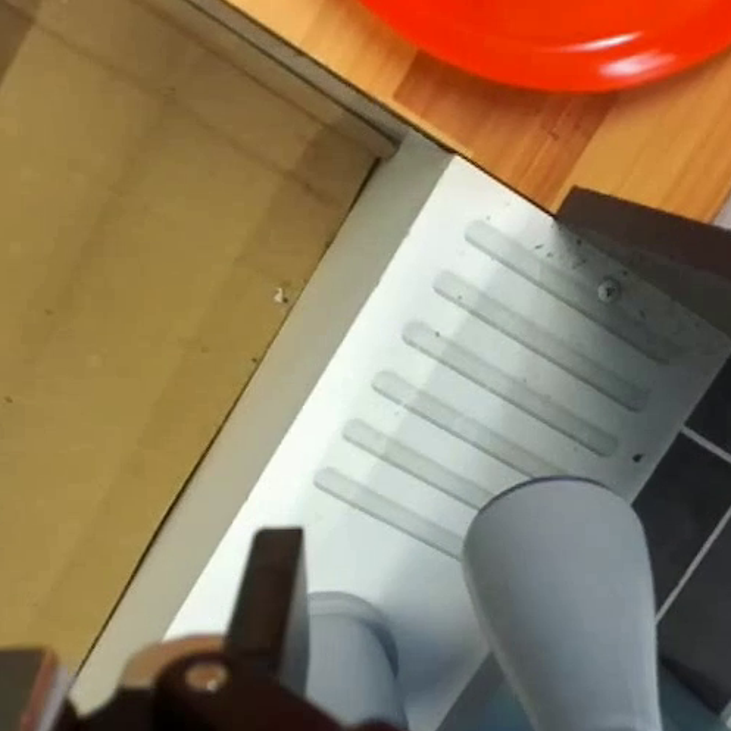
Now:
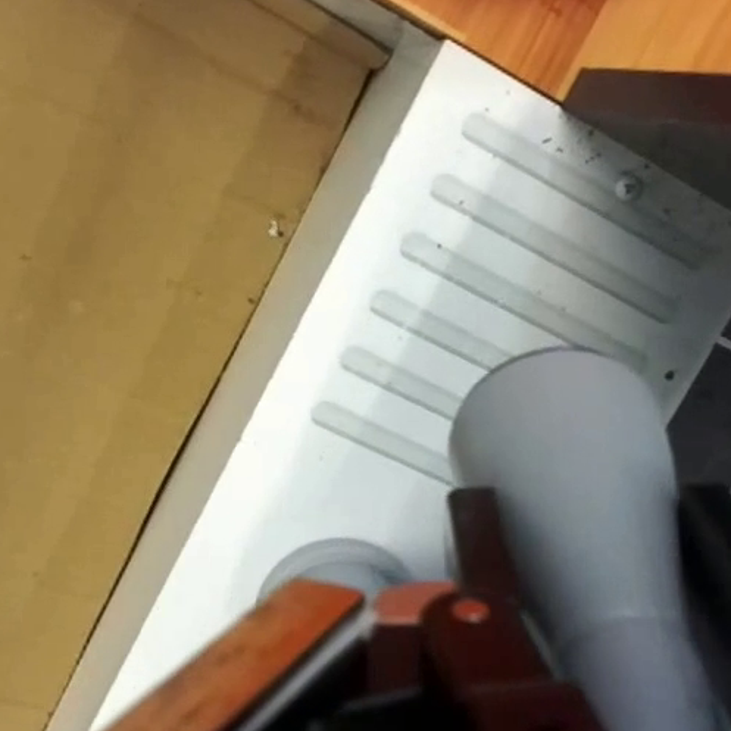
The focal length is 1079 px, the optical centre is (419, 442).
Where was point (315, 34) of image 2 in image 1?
[329, 124]
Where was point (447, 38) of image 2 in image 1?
[456, 154]
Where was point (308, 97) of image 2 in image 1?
[318, 179]
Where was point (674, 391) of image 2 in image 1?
[641, 472]
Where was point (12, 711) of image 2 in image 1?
out of view
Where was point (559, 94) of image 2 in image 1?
[552, 207]
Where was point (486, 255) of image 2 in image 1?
[479, 344]
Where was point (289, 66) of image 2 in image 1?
[303, 151]
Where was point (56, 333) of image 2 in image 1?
[72, 382]
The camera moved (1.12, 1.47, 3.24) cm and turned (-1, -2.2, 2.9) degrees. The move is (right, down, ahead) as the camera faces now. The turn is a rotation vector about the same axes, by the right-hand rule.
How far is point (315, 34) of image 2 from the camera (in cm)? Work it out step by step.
In image 1: (329, 124)
Lens distortion: small
Without the rotation = (329, 124) rotated by (1, 2.2, -2.9) degrees = (354, 108)
Parallax in y = 108 - 34 = 74 px
Pixels from centre = 108 - 442 = -334 px
Depth = (focal length · move down - pixels from centre · move ahead) / parallax = (1079 · 1.47 - (-334) · 3.24) / 74 = (1586.13 - (-1082.16)) / 74 = 2668.29 / 74 = 36.1 cm
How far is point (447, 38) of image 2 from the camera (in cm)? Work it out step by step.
In image 1: (456, 154)
Lens distortion: small
Without the rotation = (456, 154) rotated by (1, 2.2, -2.9) degrees = (483, 131)
Parallax in y = 131 - 38 = 93 px
Pixels from centre = 131 - 442 = -311 px
Depth = (focal length · move down - pixels from centre · move ahead) / parallax = (1079 · 1.47 - (-311) · 3.24) / 93 = (1586.13 - (-1007.64)) / 93 = 2593.77 / 93 = 27.9 cm
